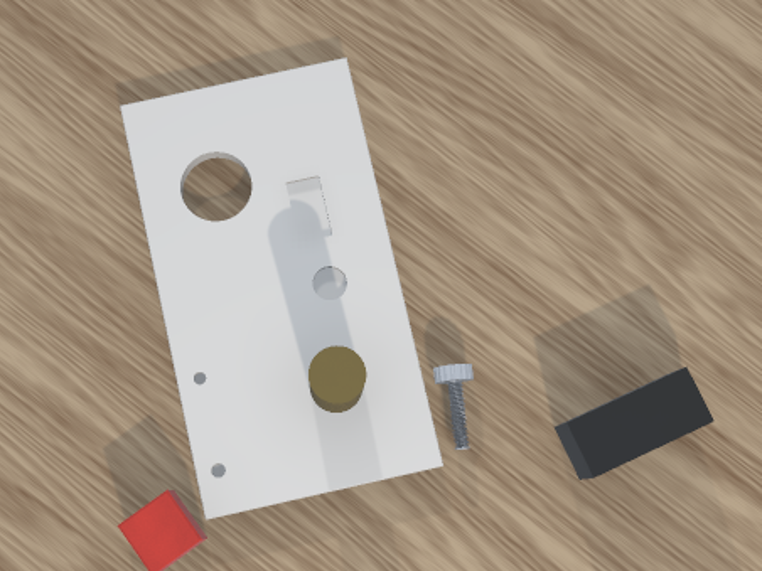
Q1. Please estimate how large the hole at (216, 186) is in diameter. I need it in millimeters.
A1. 36 mm

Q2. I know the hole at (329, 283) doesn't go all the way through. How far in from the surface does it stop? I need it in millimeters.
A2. 4 mm

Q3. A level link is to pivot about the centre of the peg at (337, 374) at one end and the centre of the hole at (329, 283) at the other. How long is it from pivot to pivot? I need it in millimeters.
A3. 52 mm

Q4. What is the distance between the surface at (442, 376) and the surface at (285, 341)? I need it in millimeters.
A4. 79 mm

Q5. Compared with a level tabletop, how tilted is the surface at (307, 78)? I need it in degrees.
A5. 0°

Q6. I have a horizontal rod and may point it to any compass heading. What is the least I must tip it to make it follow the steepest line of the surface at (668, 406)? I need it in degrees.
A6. 0°

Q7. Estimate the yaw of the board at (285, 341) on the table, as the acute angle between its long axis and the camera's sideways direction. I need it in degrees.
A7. 77°

